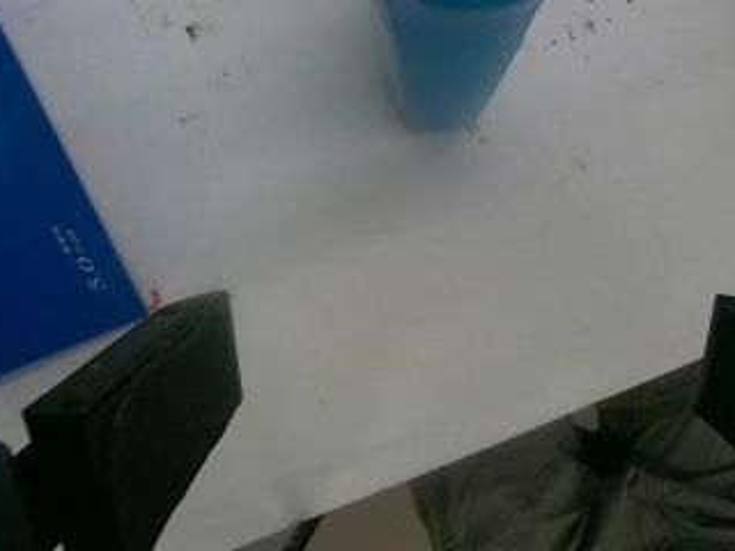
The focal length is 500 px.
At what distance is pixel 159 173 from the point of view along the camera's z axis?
26.2cm

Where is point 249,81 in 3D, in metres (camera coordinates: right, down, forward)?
(-0.058, -0.096, 0.252)

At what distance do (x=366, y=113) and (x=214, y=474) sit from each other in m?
0.209

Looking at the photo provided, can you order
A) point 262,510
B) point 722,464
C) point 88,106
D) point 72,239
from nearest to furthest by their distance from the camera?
1. point 72,239
2. point 88,106
3. point 262,510
4. point 722,464

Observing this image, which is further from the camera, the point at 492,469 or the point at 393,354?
the point at 492,469

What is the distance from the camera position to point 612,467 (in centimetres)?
38.8

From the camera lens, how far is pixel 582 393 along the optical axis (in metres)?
0.261

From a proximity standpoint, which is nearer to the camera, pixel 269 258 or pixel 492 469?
pixel 269 258

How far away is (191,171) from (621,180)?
219mm

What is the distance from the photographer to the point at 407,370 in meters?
0.266

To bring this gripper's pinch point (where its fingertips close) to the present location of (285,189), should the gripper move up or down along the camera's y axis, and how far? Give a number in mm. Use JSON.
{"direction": "up", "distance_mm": 51}

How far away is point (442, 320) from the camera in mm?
261

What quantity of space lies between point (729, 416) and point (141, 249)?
0.857 ft

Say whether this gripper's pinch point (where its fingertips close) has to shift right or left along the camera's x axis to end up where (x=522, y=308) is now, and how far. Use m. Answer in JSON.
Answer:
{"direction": "right", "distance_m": 0.061}

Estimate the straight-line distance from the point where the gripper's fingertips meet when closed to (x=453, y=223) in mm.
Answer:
148

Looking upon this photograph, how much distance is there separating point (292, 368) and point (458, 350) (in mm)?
89

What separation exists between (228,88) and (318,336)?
0.132 m

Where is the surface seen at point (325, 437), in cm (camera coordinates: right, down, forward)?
(-2.2, 8.8, 27.4)

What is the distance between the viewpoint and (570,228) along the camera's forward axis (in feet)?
0.819

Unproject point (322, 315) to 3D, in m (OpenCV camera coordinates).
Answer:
(-0.023, 0.021, 0.265)

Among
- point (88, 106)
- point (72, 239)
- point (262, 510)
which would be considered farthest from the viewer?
point (262, 510)

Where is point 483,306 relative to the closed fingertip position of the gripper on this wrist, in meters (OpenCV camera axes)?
(0.041, 0.009, 0.146)

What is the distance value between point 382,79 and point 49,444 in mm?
224

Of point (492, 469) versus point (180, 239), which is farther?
point (492, 469)

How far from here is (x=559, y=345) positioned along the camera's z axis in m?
0.258

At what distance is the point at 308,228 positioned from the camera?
0.852 ft

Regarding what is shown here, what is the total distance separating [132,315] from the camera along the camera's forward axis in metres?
0.259
